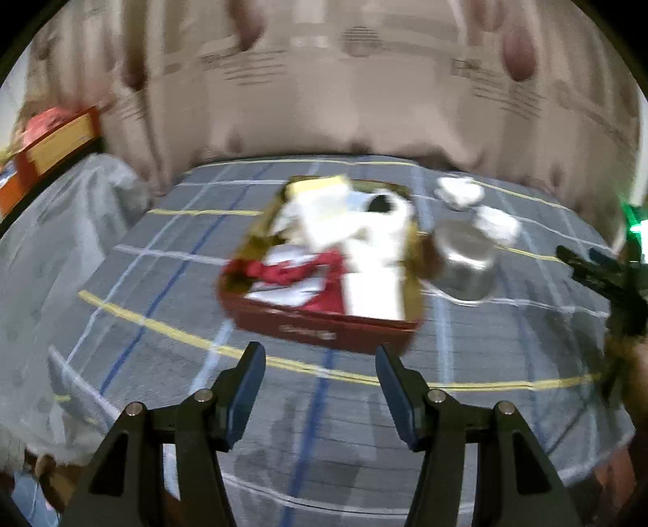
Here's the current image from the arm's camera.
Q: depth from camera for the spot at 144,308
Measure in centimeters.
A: About 24.4 centimeters.
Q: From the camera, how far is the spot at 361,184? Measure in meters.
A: About 0.339 meters.
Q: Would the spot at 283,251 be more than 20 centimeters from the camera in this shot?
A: Yes.
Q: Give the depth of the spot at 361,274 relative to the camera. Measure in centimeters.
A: About 21.9 centimeters.
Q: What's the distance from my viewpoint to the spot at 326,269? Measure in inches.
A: About 8.7 inches.
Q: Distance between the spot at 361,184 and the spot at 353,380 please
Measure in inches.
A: About 10.6 inches.
